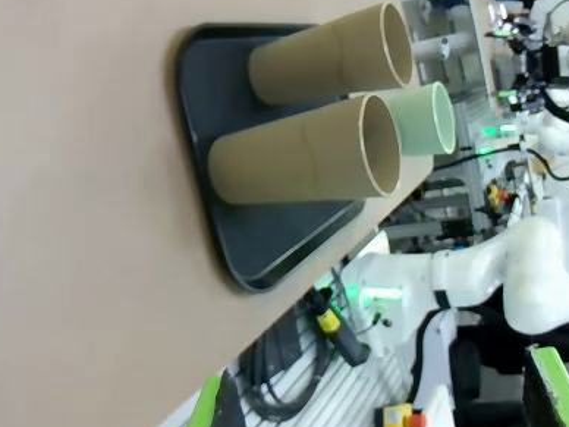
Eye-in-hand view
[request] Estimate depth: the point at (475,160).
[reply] 84.1 inches.
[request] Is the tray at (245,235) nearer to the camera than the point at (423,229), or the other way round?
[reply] The tray at (245,235).
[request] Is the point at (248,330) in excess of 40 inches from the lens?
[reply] No.
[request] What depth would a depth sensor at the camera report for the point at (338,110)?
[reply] 16.1 inches.
